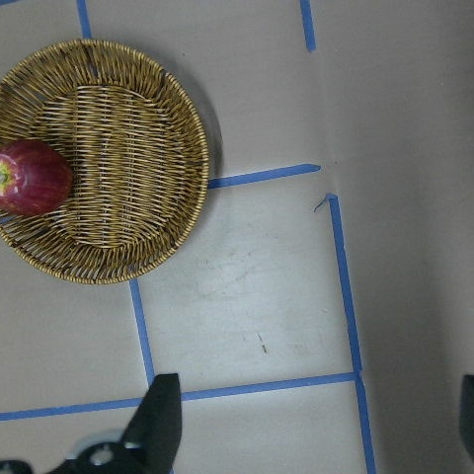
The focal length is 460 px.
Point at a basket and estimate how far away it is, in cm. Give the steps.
Position in the image: (91, 98)
Endpoints: (92, 39), (92, 282)
Size in pixels = 282 - 39 = 243 px
True size ≈ 24.9 cm
Distance = focal length * true size / size in pixels = 460 * 24.9 / 243 = 47.1 cm
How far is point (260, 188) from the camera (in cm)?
50.2
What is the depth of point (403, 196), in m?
0.49
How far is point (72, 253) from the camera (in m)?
0.51
